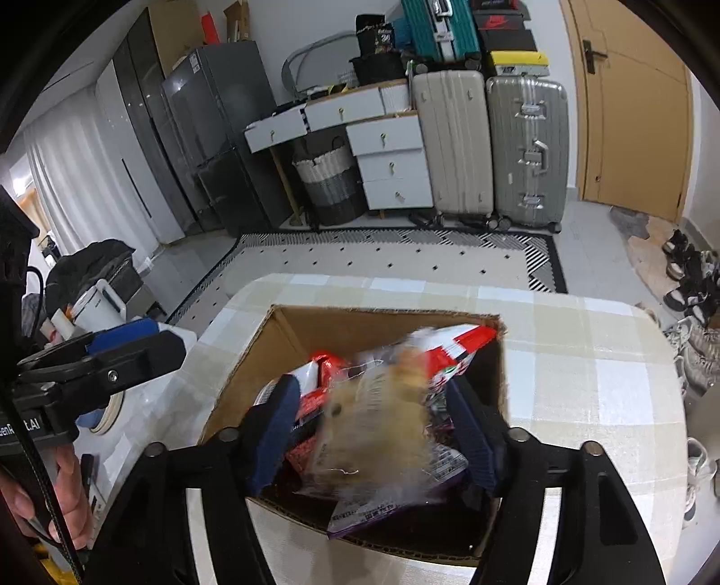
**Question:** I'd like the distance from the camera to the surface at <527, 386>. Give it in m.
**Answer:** ~0.222m

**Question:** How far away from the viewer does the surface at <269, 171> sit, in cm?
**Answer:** ~158.5cm

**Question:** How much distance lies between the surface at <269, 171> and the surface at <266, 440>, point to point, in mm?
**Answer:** ~1916mm

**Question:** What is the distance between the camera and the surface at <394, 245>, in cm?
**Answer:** ~135.6cm

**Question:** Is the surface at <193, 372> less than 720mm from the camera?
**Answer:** yes

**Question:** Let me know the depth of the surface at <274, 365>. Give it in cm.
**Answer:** ~23.2cm

